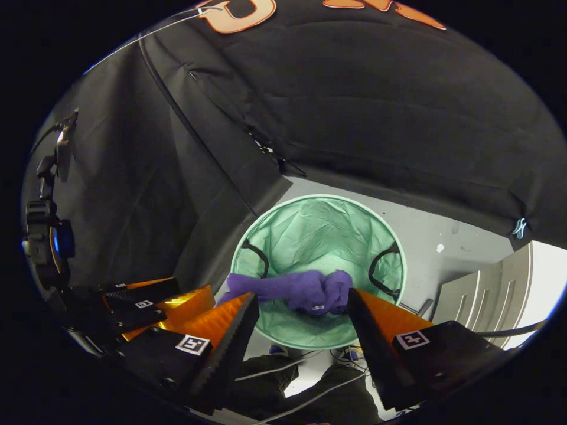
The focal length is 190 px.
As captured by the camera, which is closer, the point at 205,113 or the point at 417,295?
the point at 417,295

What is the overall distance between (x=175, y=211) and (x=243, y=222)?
38.8 cm

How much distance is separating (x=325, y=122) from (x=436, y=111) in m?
0.434

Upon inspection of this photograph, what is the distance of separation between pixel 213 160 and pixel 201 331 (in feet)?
2.880

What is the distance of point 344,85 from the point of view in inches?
18.49

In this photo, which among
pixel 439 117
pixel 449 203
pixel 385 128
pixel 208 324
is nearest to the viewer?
pixel 208 324

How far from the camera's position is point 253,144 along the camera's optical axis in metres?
0.877

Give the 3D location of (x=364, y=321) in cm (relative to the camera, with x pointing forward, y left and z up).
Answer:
(10.1, -5.4, -8.6)

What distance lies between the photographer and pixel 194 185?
2.734 ft

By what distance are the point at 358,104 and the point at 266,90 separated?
36.6 centimetres

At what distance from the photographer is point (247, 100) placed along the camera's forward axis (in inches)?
27.67

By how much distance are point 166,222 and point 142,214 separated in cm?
13.9

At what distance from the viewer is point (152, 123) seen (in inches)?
23.36

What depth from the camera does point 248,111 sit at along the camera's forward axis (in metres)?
0.766

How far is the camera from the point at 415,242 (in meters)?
0.719

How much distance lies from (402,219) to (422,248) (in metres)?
0.192

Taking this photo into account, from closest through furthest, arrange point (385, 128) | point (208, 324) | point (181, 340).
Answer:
1. point (181, 340)
2. point (208, 324)
3. point (385, 128)

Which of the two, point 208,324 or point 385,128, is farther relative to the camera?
point 385,128

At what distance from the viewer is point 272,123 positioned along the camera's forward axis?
78.2cm

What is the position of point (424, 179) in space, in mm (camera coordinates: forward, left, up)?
(654, -615, 173)

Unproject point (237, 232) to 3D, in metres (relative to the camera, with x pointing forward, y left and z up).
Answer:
(1.046, 0.261, -0.126)

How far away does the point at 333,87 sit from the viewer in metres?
0.496
